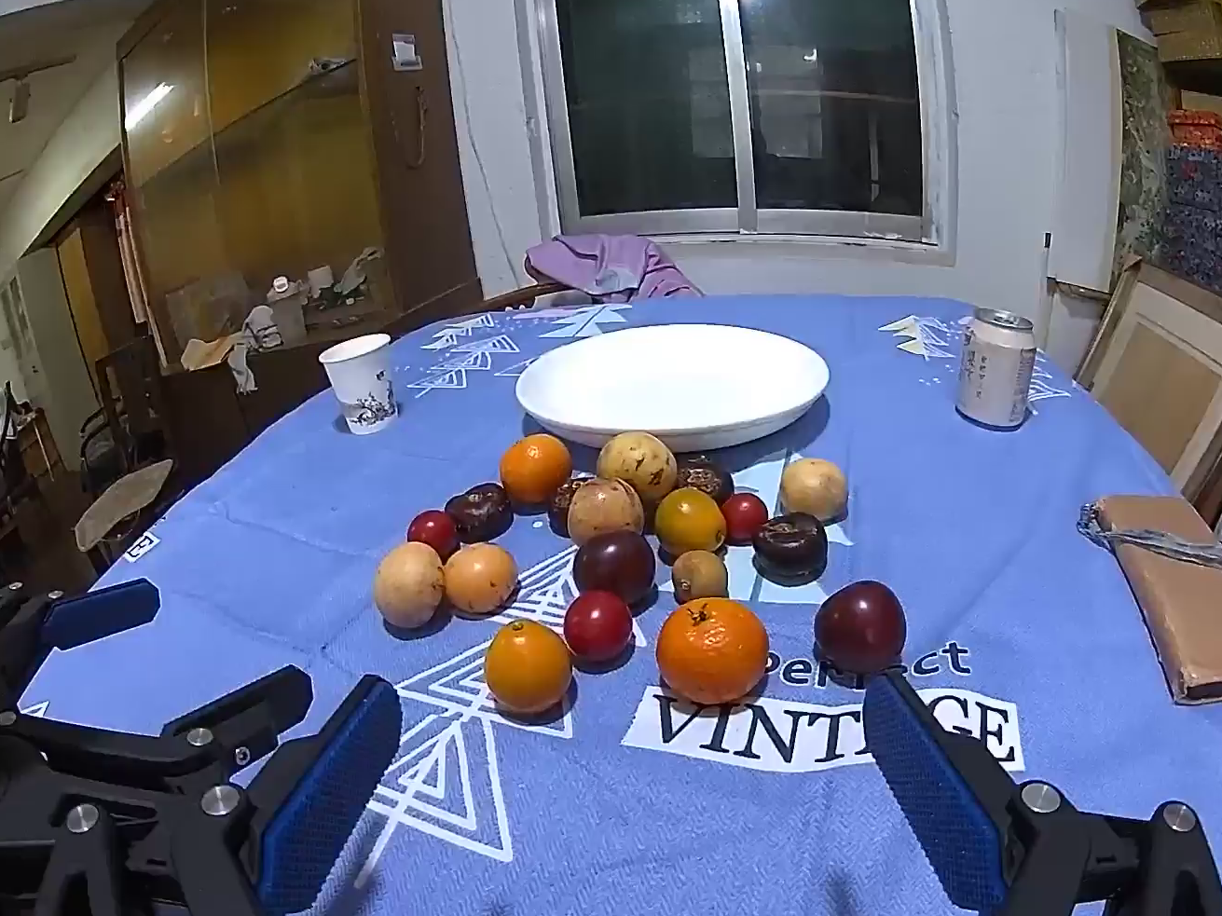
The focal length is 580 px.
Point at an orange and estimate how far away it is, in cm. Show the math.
Position in the image: (712, 644)
Endpoints: (656, 650), (767, 650)
Size in the image = 767 - 656 = 111 px
True size ≈ 4.4 cm
Depth = focal length × true size / size in the image = 580 × 4.4 / 111 = 23.0 cm
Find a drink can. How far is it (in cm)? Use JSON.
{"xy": [996, 362], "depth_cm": 37.8}
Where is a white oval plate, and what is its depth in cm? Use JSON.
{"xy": [702, 387], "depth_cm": 50.0}
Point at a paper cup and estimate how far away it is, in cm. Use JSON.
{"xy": [354, 366], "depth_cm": 47.4}
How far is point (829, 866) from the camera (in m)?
0.160
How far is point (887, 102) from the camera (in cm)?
117.9
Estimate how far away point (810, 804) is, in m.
0.181
